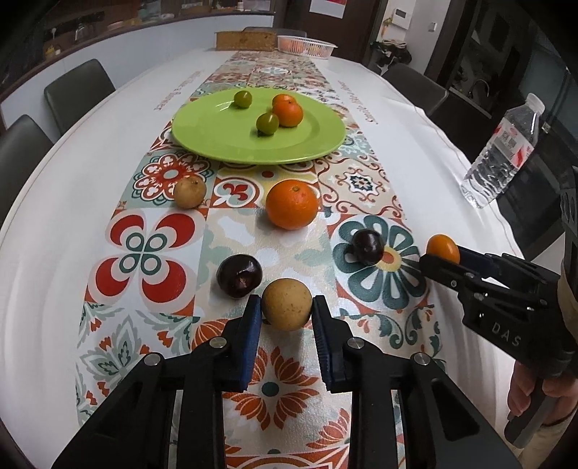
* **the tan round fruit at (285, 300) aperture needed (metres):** 0.025
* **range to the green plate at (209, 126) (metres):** 0.239
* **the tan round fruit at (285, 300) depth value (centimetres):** 10.6
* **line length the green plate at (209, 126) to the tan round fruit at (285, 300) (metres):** 0.241
